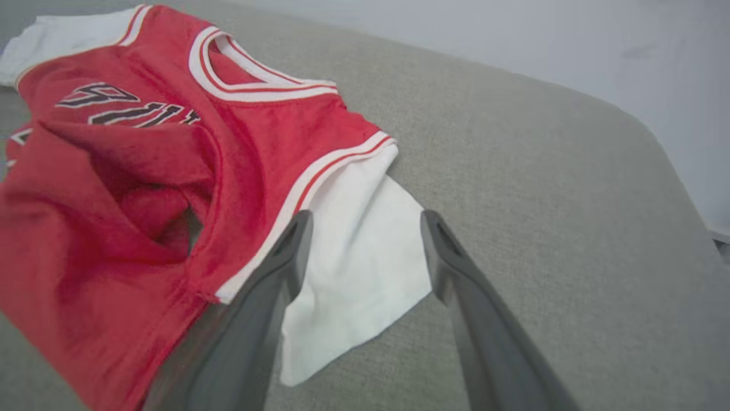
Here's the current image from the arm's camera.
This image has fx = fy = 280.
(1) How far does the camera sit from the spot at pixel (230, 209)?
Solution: 15.3 centimetres.
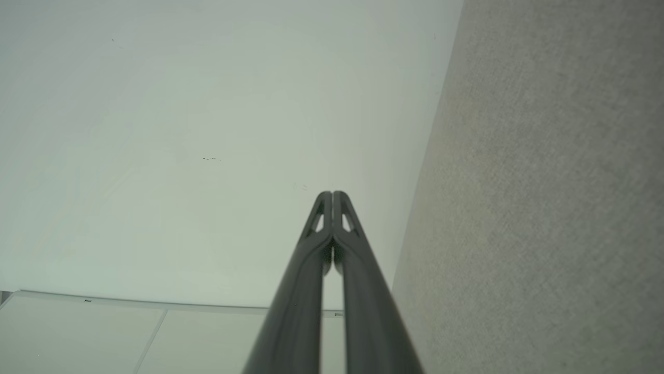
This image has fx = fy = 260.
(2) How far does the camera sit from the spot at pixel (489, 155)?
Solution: 20.9 centimetres.
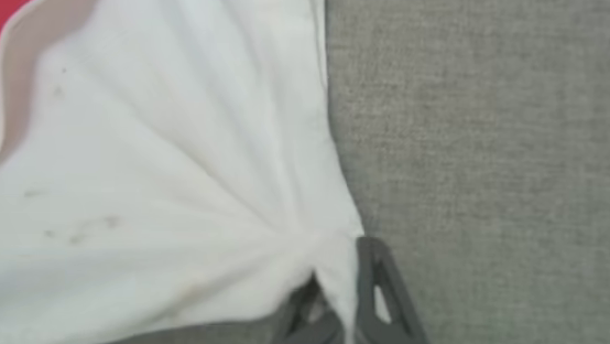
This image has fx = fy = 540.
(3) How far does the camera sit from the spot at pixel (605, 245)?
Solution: 13.4 centimetres.
